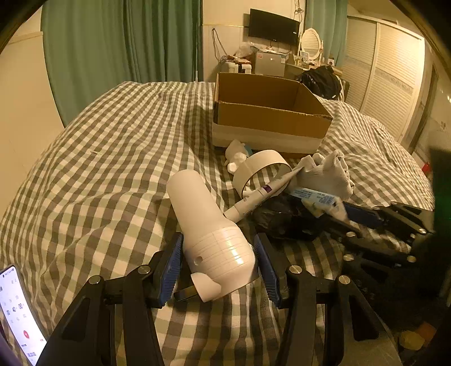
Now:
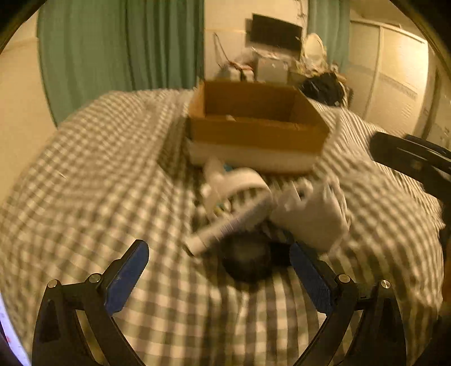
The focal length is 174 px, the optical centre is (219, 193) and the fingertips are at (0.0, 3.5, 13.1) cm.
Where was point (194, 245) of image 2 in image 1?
[231, 214]
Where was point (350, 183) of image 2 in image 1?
[350, 163]
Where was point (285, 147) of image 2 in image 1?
[295, 131]
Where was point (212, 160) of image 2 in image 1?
[235, 142]
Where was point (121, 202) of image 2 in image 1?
[166, 172]
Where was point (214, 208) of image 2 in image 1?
[246, 181]
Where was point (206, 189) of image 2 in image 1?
[232, 167]
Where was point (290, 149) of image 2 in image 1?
[299, 134]
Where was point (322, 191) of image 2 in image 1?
[333, 159]
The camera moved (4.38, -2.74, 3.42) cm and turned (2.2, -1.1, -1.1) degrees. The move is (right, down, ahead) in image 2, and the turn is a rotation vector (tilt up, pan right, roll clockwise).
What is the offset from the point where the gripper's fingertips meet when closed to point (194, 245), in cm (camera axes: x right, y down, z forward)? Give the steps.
In image 1: (231, 214)
Lens distortion: small
Without the rotation = (231, 214) rotated by (-2.2, 1.1, 1.1) degrees = (234, 221)
Disparity in x = 234 - 194 = 40 px
Pixels from centre = 234 - 219 = 15 px
Depth = (focal length * move right - pixels from centre * move ahead) / disparity = (174 * 4.38 - 15 * 3.42) / 40 = (762.12 - 51.3) / 40 = 710.82 / 40 = 17.8 cm
Right of the camera: about -2.6 cm
Down from the camera: about 5.6 cm
Offset = (right, down, depth) - fingertips = (-2.6, 5.6, 17.8) - (0.0, 3.5, 13.1) = (-2.6, 2.1, 4.7) cm
Between the fingers? no
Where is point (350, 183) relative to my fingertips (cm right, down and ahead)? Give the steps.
In image 1: (350, 163)
Lens distortion: too large to triangulate
Depth by eye: about 20.3 cm
Right of the camera: about 19.4 cm
Down from the camera: about -1.3 cm
Offset = (right, down, depth) - fingertips = (19.4, -1.3, 20.3) - (0.0, 3.5, 13.1) = (19.4, -4.8, 7.2) cm
Between the fingers? no
